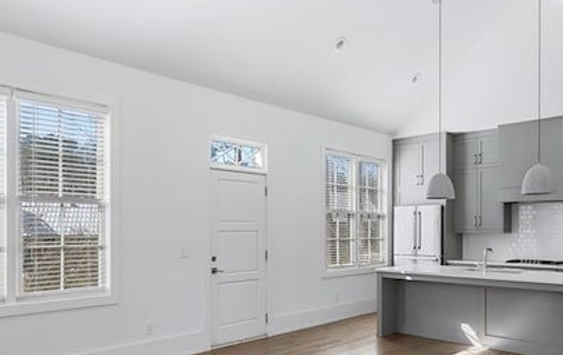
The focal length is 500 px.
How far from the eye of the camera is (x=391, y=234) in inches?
323

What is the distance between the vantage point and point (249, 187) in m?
6.15

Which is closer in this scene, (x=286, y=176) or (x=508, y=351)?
(x=508, y=351)

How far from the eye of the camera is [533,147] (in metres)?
6.77

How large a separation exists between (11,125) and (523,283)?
494 cm

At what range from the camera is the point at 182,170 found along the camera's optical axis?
547 centimetres

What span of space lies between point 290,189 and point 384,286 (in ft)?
5.76

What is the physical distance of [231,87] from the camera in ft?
19.5

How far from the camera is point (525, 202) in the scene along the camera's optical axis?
700 centimetres

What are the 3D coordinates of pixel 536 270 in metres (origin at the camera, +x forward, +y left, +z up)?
(6.13, -3.21, -1.17)

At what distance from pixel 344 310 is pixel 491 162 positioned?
122 inches

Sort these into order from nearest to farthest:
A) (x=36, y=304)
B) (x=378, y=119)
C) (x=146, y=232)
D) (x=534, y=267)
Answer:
1. (x=36, y=304)
2. (x=146, y=232)
3. (x=534, y=267)
4. (x=378, y=119)

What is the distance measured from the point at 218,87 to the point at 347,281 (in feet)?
11.3

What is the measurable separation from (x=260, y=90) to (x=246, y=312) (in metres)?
2.71

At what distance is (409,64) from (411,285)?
9.92ft

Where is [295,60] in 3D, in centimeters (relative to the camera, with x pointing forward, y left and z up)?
(589, -17, 135)

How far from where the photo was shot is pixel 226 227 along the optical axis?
19.3 ft

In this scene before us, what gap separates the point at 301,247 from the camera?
6.73 m

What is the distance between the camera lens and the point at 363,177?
312 inches

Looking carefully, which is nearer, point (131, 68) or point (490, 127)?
point (131, 68)

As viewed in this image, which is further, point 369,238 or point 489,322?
point 369,238

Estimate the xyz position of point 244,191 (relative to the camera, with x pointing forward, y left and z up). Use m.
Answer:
(6.10, 0.44, -0.18)

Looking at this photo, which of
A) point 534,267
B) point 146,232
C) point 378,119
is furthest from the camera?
point 378,119
